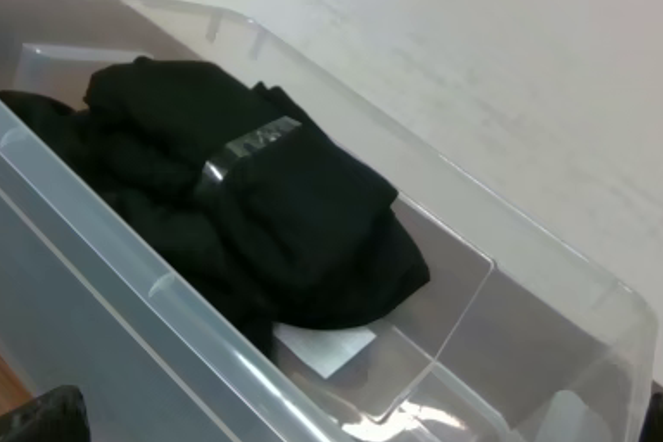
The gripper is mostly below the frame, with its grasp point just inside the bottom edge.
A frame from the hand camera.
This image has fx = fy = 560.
> Which do the jaws come closer to, the container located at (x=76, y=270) or the black clothing?
container
> Give the lateral move that would center the gripper on the white label. Use meters.
0.025 left
> How far ahead along the tool axis is the white label from the TCP, in meters?
0.217
